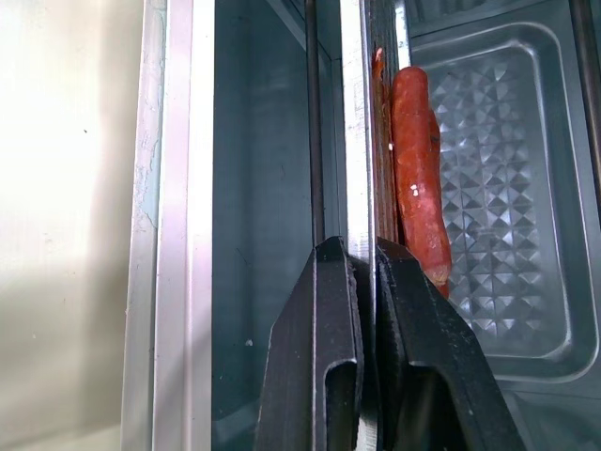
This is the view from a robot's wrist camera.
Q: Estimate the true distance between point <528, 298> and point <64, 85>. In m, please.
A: approx. 0.267 meters
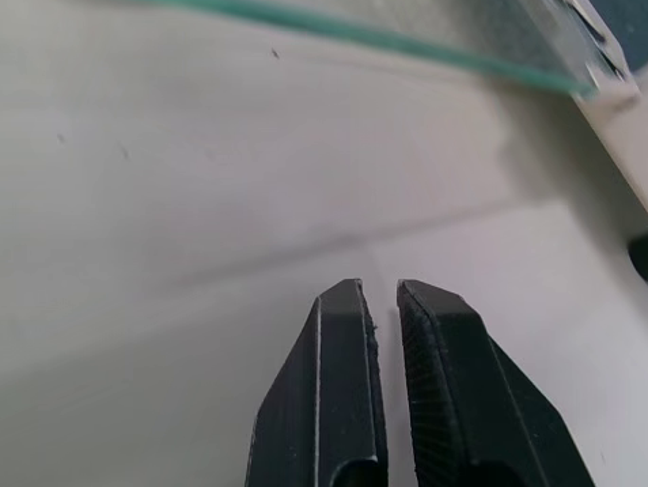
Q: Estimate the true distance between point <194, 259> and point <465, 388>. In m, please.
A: approx. 0.054 meters
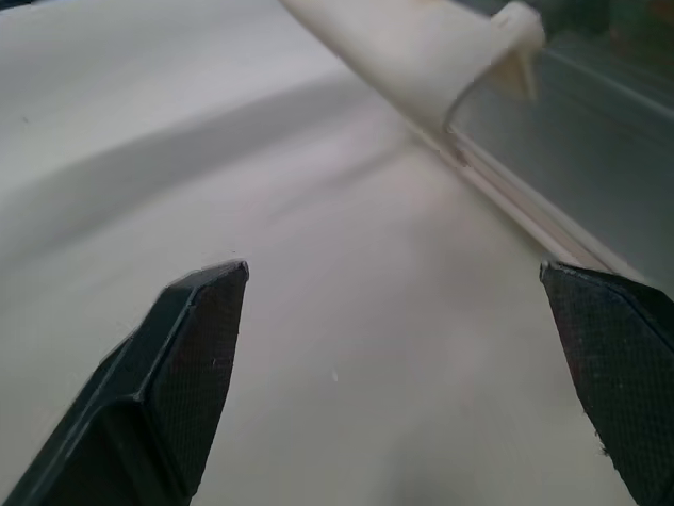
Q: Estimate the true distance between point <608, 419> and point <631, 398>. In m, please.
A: approx. 0.008 meters
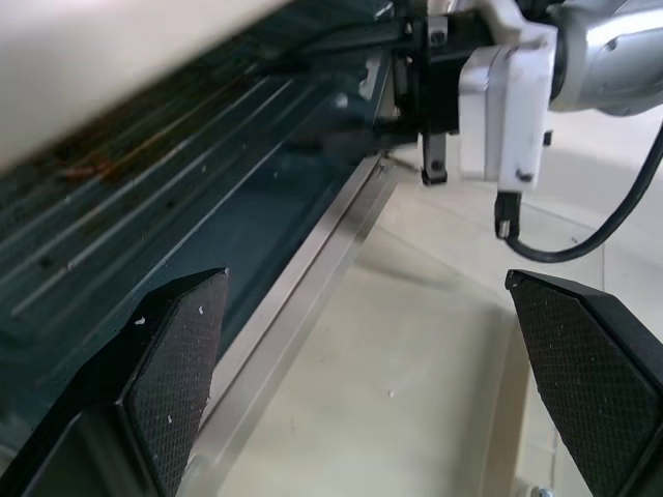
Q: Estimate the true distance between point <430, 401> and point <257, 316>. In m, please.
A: approx. 0.102 meters
